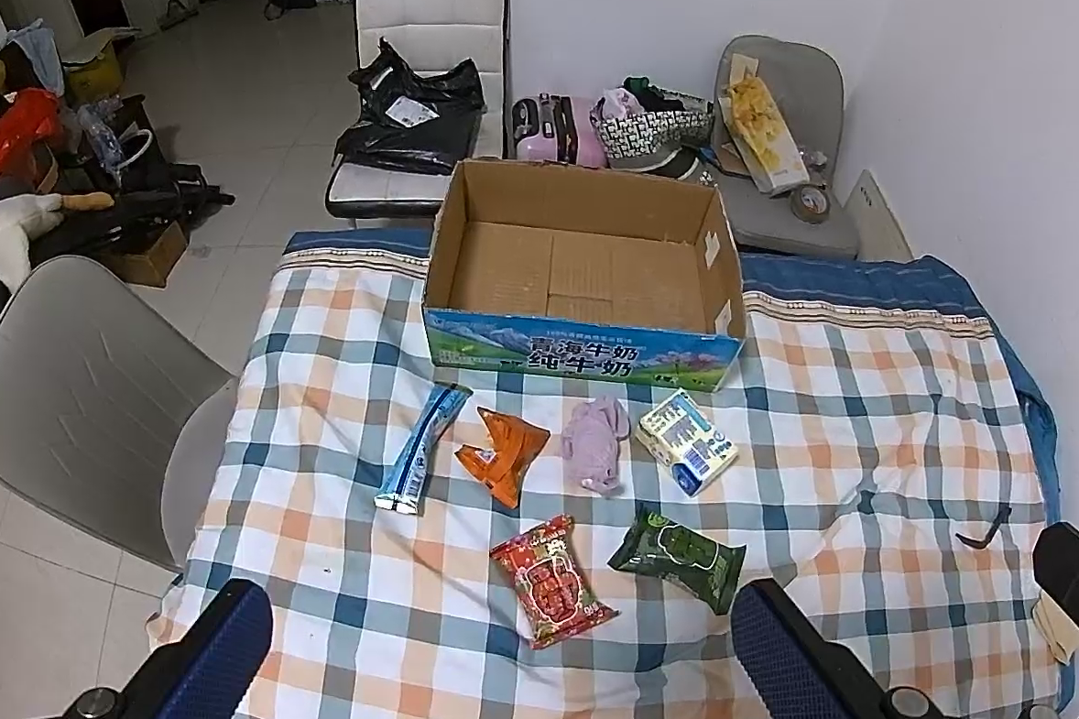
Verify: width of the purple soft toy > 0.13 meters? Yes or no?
No.
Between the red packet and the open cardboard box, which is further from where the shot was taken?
The open cardboard box.
